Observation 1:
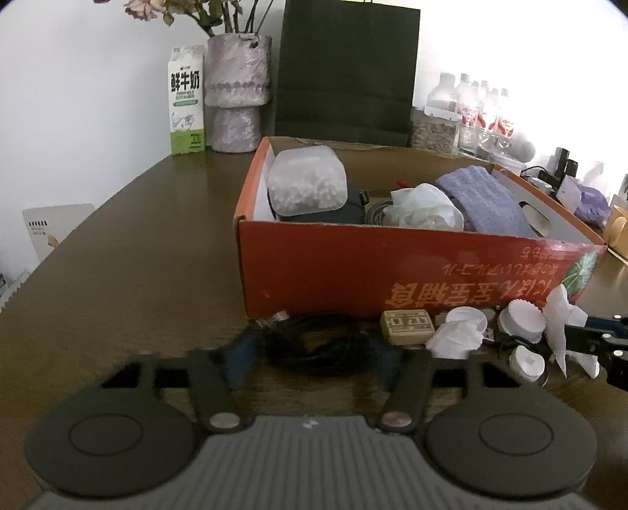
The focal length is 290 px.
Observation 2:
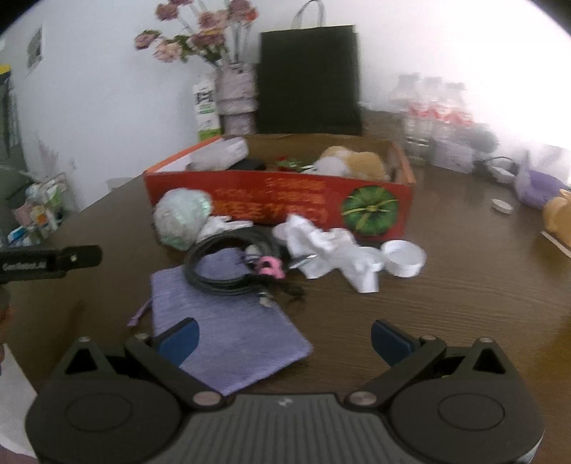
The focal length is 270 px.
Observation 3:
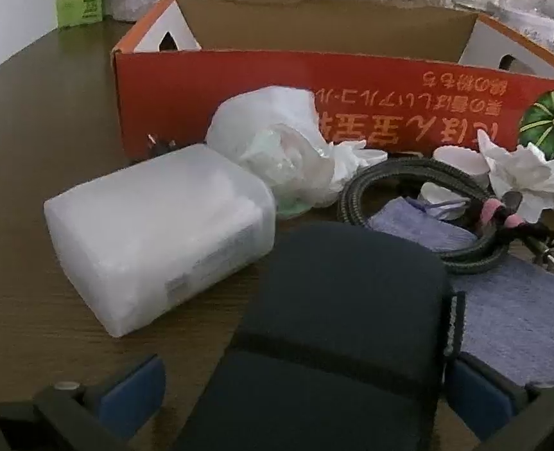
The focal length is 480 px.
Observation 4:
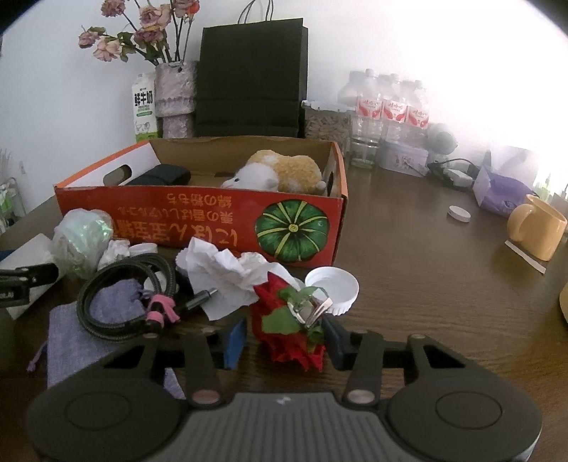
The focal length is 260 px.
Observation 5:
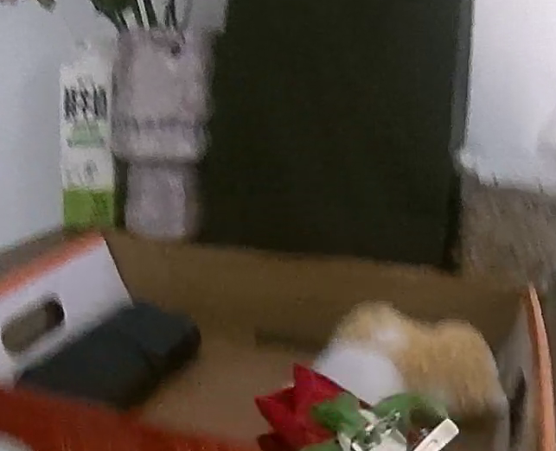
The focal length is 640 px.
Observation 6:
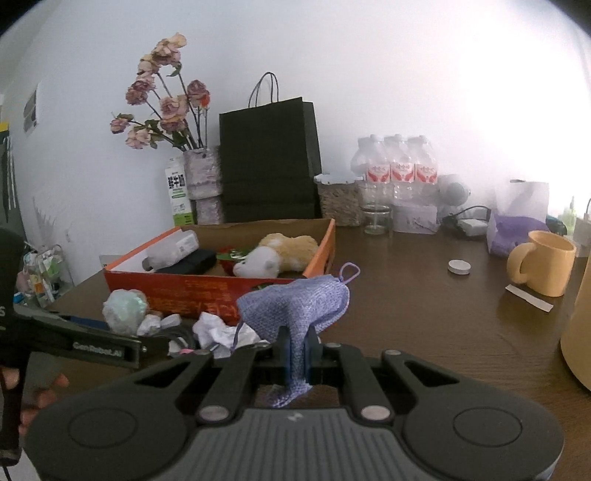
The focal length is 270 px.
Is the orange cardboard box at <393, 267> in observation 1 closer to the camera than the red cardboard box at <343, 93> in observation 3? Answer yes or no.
Yes.
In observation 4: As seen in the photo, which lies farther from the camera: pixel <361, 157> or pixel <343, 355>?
Pixel <361, 157>.
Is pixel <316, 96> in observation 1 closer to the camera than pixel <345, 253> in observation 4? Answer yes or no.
No.
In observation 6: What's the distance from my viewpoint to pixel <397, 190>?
631 mm.
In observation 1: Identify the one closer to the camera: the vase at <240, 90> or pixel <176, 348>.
Pixel <176, 348>.
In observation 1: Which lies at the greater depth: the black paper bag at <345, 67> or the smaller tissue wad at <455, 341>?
The black paper bag.
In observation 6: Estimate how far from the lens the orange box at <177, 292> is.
323 mm.
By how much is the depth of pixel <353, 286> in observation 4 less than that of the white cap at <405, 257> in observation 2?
39 mm.
